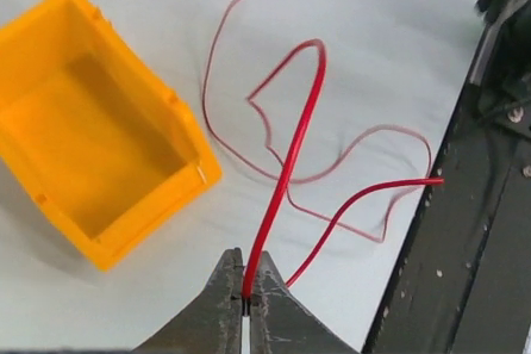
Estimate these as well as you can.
teleop here, will the orange bin at (91,130) fit between the pads at 200 millimetres open?
(A) Yes
(B) No
=> A
Tell me the actual length of the orange bin at (91,130).
(A) 180 millimetres
(B) 105 millimetres
(C) 36 millimetres
(D) 62 millimetres
=> A
